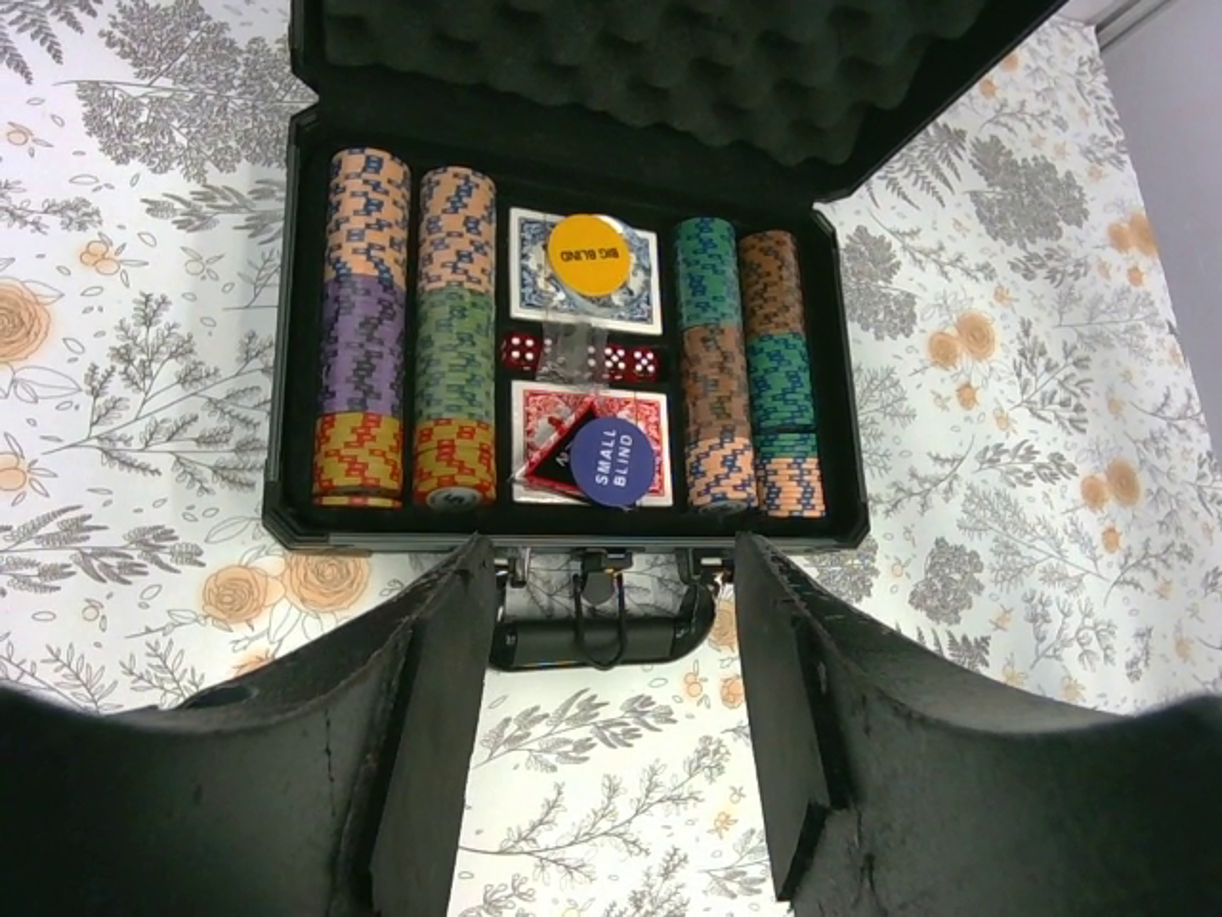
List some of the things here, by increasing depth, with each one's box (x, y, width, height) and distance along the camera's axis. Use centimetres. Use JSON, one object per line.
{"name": "purple poker chip", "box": [571, 416, 86, 90], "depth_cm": 39.0}
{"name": "red die", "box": [500, 331, 40, 42], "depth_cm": 40.0}
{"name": "black poker case", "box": [263, 0, 799, 554], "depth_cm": 40.4}
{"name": "yellow big blind button", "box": [548, 214, 82, 82], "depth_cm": 41.2}
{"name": "red die", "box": [605, 344, 25, 38], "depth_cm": 42.3}
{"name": "red die", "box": [626, 348, 33, 34], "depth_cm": 42.7}

